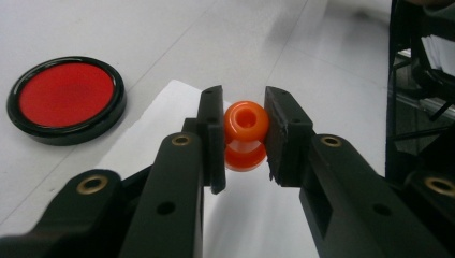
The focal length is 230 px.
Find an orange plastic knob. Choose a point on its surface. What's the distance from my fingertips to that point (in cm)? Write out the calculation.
Where the fingertips would meet: at (237, 118), depth ~ 10.8 cm
Orange plastic knob: at (245, 115), depth ~ 9.8 cm
Ahead = object depth - fingertip depth = 9.8 - 10.8 = -1.0 cm
Right of the fingertips ~ 0.3 cm
Down from the fingertips ~ -0.1 cm
Straight-line distance = sqrt(ahead**2 + right**2 + down**2) = sqrt((-1.0)**2 + 0.3**2 + (-0.1)**2) = 1.0 cm
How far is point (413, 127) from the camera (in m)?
1.132
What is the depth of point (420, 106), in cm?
122.4
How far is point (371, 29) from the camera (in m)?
0.279
